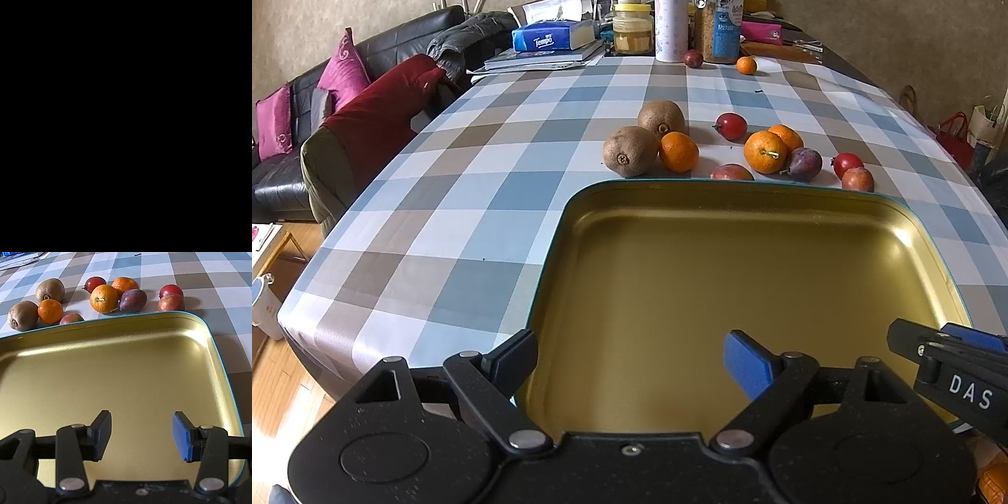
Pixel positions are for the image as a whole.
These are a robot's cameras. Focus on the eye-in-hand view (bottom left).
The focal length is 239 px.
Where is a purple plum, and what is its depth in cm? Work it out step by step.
Pixel: (133, 300)
Endpoints: (119, 301), (147, 300)
Size in the image = sqrt((147 - 119)^2 + (301 - 300)^2) = 28 px
Real size: about 3.9 cm
Depth = focal length * real size / size in the image = 239 * 3.9 / 28 = 33.3 cm
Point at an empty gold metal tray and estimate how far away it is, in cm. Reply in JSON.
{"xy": [89, 340], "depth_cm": 29.9}
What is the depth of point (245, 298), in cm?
34.6
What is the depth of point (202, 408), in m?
0.216
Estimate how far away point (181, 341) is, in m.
0.283
